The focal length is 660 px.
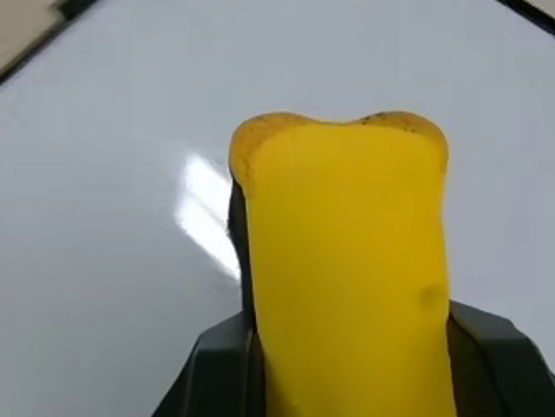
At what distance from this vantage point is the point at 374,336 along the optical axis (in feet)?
0.29

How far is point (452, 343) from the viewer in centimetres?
8.8

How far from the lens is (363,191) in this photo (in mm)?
95

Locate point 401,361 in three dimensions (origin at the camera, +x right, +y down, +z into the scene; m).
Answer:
(0.017, 0.021, 0.087)

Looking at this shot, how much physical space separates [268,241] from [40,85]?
138mm

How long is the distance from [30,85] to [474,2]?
13.6cm

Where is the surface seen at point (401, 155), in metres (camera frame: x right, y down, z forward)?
(0.019, -0.008, 0.099)

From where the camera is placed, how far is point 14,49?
0.21 meters

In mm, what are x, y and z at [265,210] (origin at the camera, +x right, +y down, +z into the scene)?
(-2, 0, 94)

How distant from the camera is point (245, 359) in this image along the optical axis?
0.08 meters

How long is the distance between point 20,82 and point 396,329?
0.16m

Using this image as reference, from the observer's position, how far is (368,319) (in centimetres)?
8.8

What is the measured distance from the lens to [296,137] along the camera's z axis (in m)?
0.10

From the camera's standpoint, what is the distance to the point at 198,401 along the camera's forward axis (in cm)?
7.2

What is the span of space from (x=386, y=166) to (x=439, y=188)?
0.01 metres

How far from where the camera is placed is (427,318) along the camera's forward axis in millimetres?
90
